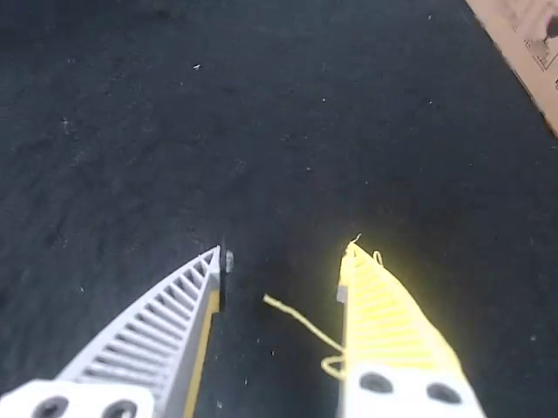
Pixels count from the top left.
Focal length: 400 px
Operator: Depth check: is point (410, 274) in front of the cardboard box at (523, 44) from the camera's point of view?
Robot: yes
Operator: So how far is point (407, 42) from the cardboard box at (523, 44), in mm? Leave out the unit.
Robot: 57
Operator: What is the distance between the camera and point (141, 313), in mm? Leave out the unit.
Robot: 97
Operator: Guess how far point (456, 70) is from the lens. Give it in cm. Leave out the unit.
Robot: 21.4
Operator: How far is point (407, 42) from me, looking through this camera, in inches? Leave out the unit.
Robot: 8.9
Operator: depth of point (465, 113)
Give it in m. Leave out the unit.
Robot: 0.201
